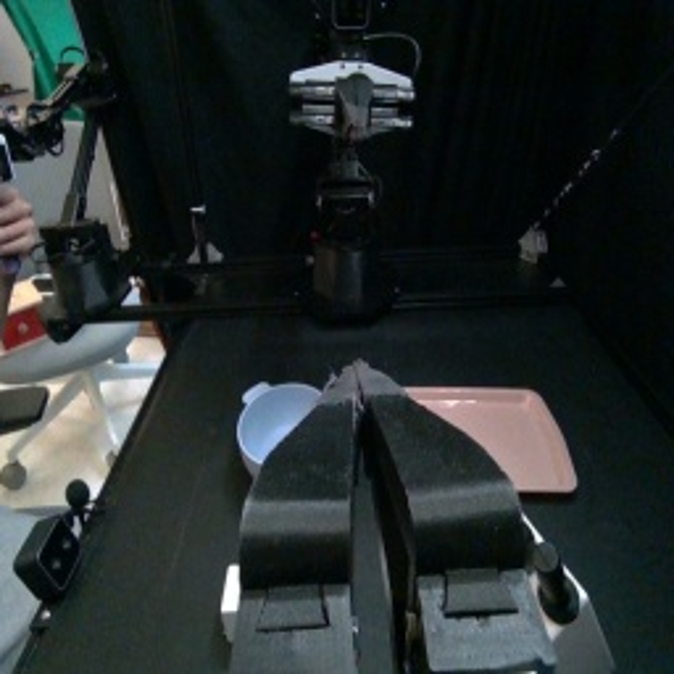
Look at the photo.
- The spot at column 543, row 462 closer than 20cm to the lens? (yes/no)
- No
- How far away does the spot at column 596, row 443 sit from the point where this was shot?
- Approximately 54.1cm.
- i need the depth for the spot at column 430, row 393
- Around 60.2cm.
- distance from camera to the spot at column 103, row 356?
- About 123.9cm from the camera.
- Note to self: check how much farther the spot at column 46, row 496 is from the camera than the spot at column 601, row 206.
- Close to 64.3cm.
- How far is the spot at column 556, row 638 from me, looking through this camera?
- 25.0cm.
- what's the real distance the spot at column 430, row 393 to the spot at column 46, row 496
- Straight line: 138.6cm.
